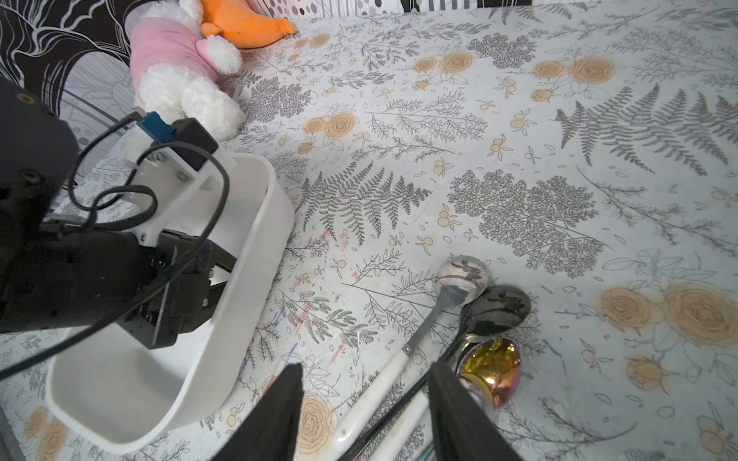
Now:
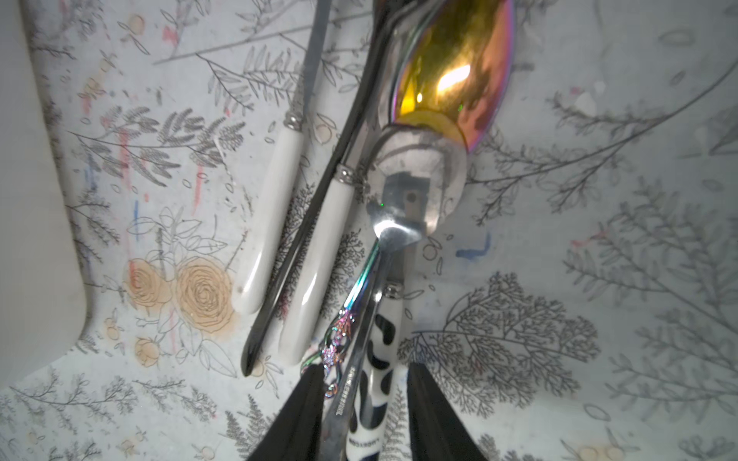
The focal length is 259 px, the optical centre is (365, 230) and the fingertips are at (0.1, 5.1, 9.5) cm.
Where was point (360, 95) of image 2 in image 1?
[444, 355]
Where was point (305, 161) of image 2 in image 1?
[404, 370]
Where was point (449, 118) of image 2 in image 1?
[487, 385]
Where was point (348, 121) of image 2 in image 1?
[436, 362]
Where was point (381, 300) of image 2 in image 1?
out of view
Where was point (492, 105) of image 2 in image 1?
[509, 391]
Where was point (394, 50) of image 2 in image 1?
[465, 344]
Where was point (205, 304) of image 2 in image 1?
[306, 429]
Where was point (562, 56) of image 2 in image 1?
[547, 379]
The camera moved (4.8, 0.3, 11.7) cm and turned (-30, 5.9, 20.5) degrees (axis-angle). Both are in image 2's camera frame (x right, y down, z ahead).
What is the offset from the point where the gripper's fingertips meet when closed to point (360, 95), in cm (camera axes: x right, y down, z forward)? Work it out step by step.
Same point in image 1: (444, 355)
Lens distortion: small, but non-square pixels can throw off triangulation
Depth: about 9.4 cm
Right of the camera: about -0.2 cm
Down from the camera: about -4.6 cm
From the fingertips = (right, down, depth) - fingertips = (-0.2, -4.6, 9.4) - (0.1, 5.1, 9.5) = (-0.3, -9.7, -0.1) cm
If I closed now, would that point be between the fingertips? no
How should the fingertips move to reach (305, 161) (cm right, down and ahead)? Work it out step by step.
Same point in image 1: (404, 370)
Lens distortion: small
Corrected for the turn = (404, 370) rotated by (30, -5.9, -20.5) degrees = (392, 210)
Disparity in x = 392 - 305 = 87 px
Pixels from centre = 392 - 365 = 27 px
Depth = (focal length * move right - pixels from centre * move ahead) / disparity = (259 * 4.8 - 27 * 11.7) / 87 = (1243.2 - 315.9) / 87 = 927.3 / 87 = 10.7 cm
Right of the camera: about -2.5 cm
Down from the camera: about -2.6 cm
From the fingertips = (right, down, depth) - fingertips = (-2.5, -2.6, 10.7) - (0.1, 5.1, 9.5) = (-2.6, -7.7, 1.2) cm
If I closed now, would that point be between the fingertips? no
